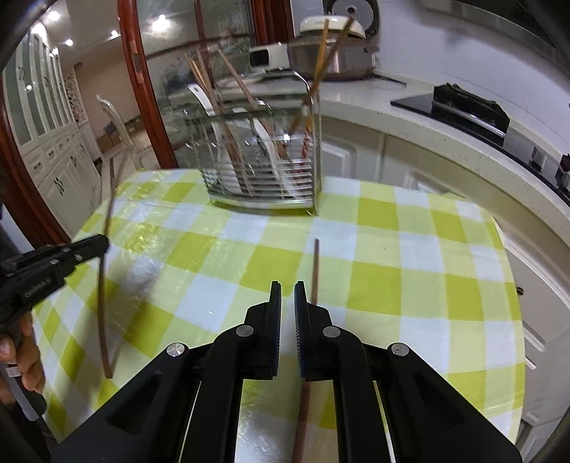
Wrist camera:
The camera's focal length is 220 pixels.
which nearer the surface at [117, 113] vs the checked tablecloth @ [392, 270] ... checked tablecloth @ [392, 270]
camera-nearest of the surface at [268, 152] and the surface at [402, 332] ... surface at [402, 332]
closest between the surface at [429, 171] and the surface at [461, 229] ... surface at [461, 229]
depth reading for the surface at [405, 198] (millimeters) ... 296
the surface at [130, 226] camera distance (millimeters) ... 317
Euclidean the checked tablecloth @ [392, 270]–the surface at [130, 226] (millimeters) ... 407
